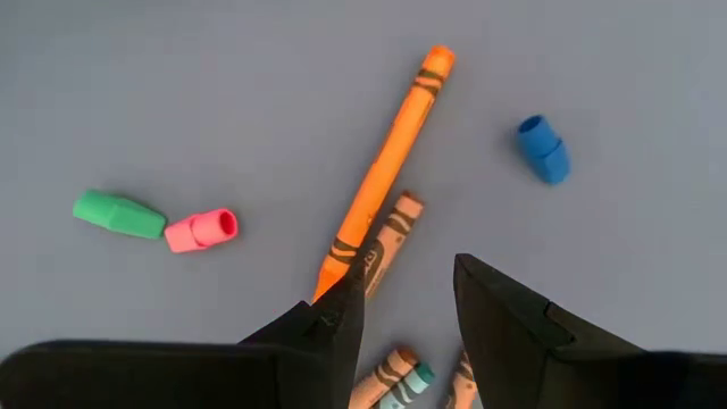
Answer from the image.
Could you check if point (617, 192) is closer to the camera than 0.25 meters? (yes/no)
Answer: yes
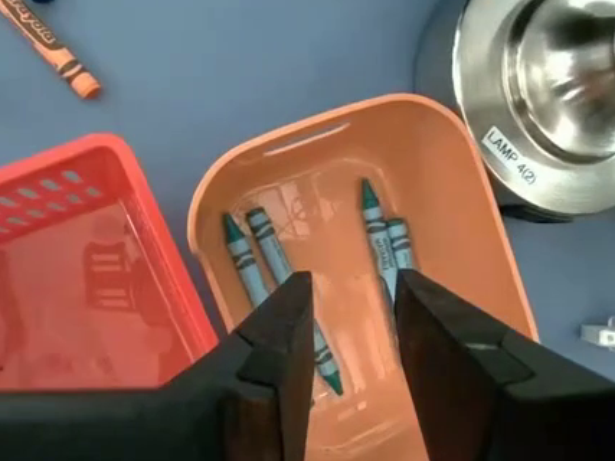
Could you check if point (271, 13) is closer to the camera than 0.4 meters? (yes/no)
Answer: yes
